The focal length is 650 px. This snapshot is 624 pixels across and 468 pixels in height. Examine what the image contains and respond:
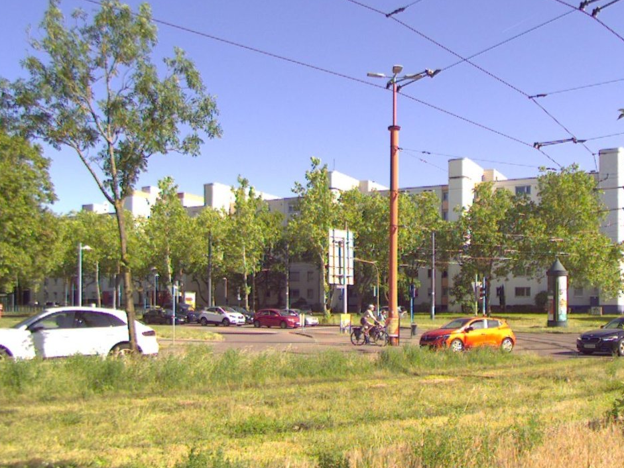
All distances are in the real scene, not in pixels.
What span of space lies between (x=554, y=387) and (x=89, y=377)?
24.6ft

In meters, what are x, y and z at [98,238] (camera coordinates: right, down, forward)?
(-23.83, 0.60, 75.53)

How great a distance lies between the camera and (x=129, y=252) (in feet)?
46.8

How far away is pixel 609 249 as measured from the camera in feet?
217

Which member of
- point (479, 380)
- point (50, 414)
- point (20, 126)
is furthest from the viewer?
point (20, 126)

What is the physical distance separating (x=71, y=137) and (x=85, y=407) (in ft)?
26.6

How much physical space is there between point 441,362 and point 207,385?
6.71m

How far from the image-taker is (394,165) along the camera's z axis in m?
31.7

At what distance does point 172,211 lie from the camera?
217ft

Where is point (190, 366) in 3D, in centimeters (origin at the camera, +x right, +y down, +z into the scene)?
(-209, 223, 1134)

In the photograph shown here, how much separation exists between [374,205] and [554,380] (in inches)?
2152

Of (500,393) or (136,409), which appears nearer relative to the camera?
(136,409)

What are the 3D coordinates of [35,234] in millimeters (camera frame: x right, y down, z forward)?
(-17246, 133, 42373)

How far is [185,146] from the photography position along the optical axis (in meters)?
14.4

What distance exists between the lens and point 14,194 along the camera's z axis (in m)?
36.1

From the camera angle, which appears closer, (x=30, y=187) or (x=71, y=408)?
(x=71, y=408)

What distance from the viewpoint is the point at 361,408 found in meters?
8.10

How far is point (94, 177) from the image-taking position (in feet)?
47.6

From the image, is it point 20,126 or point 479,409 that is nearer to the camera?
point 479,409

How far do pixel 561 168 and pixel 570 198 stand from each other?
136 inches

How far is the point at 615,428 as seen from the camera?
20.1 feet

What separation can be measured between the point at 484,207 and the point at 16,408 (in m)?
61.9

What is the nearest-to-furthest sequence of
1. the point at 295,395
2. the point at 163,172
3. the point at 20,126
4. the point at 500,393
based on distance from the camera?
the point at 295,395 → the point at 500,393 → the point at 20,126 → the point at 163,172
